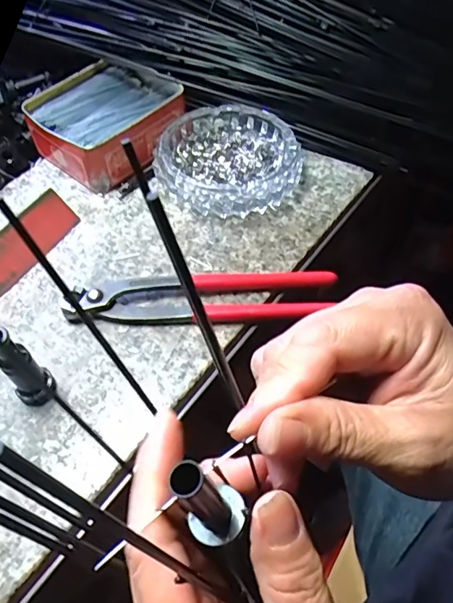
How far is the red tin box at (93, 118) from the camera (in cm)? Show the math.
Opposite edges: (42, 157), (179, 83)
Actual size across the line of sight: about 14.2 cm
Size in pixels = sqrt((179 - 42)^2 + (157 - 83)^2) = 156 px
Focal length: about 490 px
Depth = focal length * actual size / size in pixels = 490 * 14.2 / 156 = 44.6 cm
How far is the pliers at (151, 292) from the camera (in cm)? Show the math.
Opposite edges: (73, 292), (334, 284)
Actual size across the line of sight: about 18.9 cm
Size in pixels = sqrt((334 - 73)^2 + (292 - 284)^2) = 261 px
Depth = focal length * actual size / size in pixels = 490 * 18.9 / 261 = 35.5 cm
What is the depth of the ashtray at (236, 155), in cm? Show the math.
Opposite edges: (152, 163), (302, 163)
Actual size across the line of sight: about 13.0 cm
Size in pixels = 302 - 152 = 150 px
Depth = focal length * actual size / size in pixels = 490 * 13.0 / 150 = 42.5 cm
